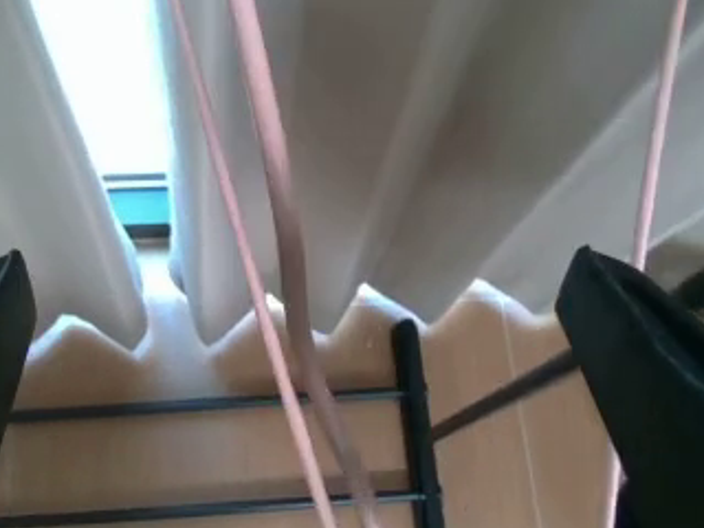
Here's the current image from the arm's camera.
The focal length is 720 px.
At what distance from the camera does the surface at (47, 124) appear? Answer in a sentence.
The range from the camera to the surface at (47, 124) is 54.7 centimetres.
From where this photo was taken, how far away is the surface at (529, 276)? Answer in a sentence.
The distance from the camera to the surface at (529, 276) is 116.4 centimetres.
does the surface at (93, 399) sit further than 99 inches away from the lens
no
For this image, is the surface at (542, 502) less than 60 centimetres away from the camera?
no
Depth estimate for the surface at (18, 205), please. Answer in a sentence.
The surface at (18, 205) sits 69.6 centimetres from the camera.
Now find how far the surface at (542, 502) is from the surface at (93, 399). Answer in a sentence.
The straight-line distance between the surface at (93, 399) and the surface at (542, 502) is 72.9 centimetres.
